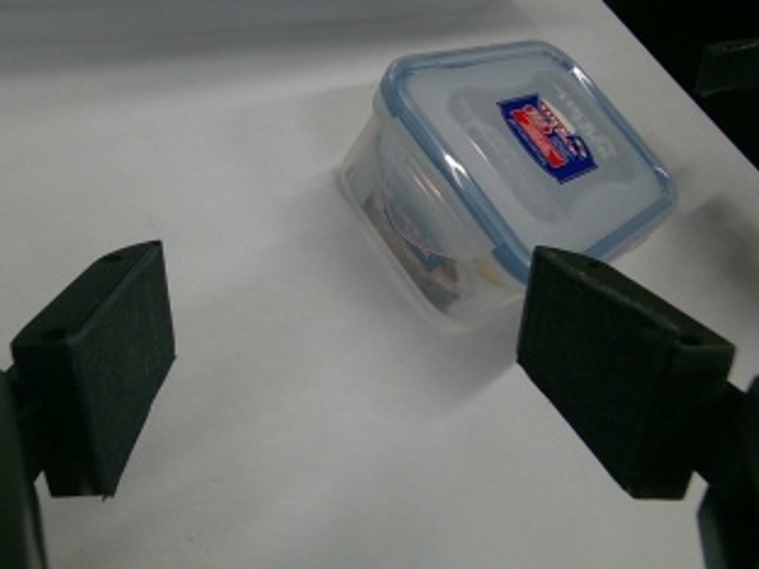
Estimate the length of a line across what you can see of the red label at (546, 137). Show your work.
Physical size ~ 3.6 cm
Opposite edges: (513, 100), (580, 174)
Size in pixels = sqrt((580 - 513)**2 + (174 - 100)**2) = 100 px
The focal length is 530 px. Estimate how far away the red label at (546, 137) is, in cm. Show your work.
Depth = focal length * physical size / size in pixels = 530 * 3.6 / 100 = 19.1 cm
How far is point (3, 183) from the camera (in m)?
0.15
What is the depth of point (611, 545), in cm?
18.2
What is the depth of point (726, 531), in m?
0.07
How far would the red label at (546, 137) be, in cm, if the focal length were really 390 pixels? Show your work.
Depth = focal length * physical size / size in pixels = 390 * 3.6 / 100 = 14.0 cm
